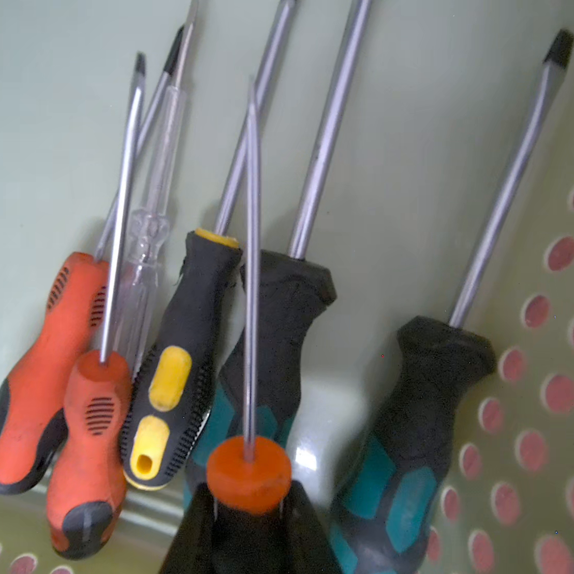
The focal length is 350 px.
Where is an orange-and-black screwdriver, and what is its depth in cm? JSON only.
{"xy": [28, 432], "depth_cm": 11.5}
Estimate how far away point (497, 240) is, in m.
0.111
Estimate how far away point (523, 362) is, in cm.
9.4
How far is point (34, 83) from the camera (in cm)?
11.4
